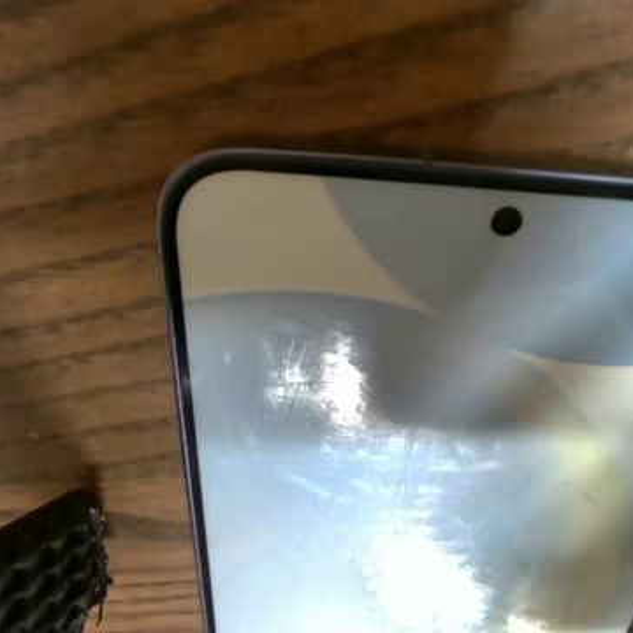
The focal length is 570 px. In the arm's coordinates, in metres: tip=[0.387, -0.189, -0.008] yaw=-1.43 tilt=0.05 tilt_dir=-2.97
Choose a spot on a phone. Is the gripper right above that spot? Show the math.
Phone: pixel (480, 341)
Where the gripper would land: (357, 520)
Gap right in the picture ≈ 0.016 m
Gap up in the picture ≈ 0.036 m
Picture right, in the arm's axes = (cos(yaw), sin(yaw)) = (cos(-1.43), sin(-1.43)) = (0.140, -0.990)
Picture up, in the arm's axes = (-sin(yaw), cos(yaw)) = (0.990, 0.140)
Move = gap right · picture right + gap up · picture up = 0.016 · (0.140, -0.990) + 0.036 · (0.990, 0.140) = (0.038, -0.011) m
New position = tip + move = (0.387, -0.189) + (0.038, -0.011) = (0.425, -0.200) m
Length of the move = √(0.038² + (-0.011)²) = 0.040 m
Lined up (within 0.02 m)? 0.040 ≥ 0.02, so no
